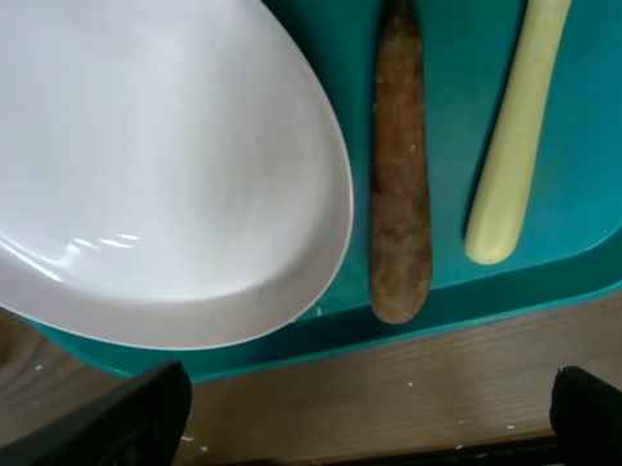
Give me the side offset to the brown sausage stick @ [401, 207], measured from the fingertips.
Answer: right by 0.4 in
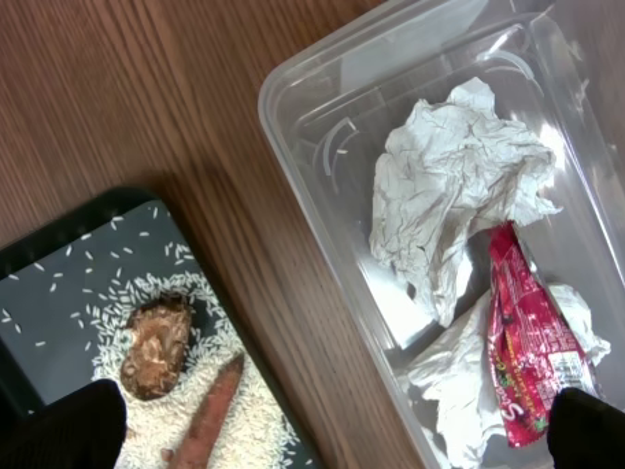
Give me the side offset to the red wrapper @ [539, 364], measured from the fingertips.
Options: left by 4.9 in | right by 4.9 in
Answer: right by 4.9 in
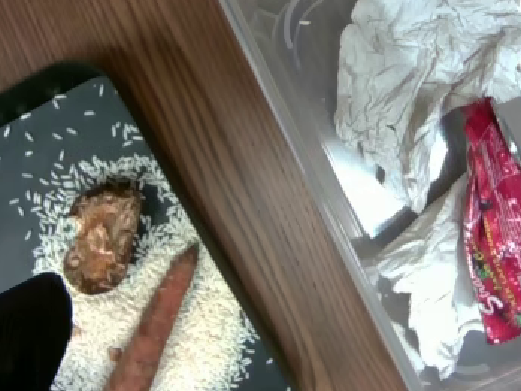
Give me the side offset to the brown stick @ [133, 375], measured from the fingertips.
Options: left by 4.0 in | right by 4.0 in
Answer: left by 4.0 in
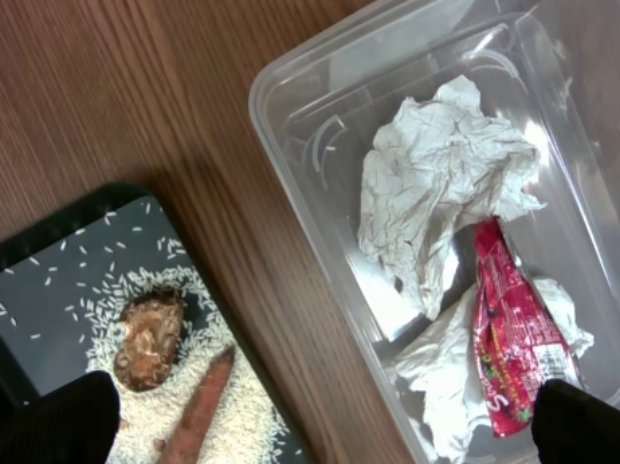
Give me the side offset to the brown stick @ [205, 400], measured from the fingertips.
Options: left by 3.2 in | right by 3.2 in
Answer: left by 3.2 in
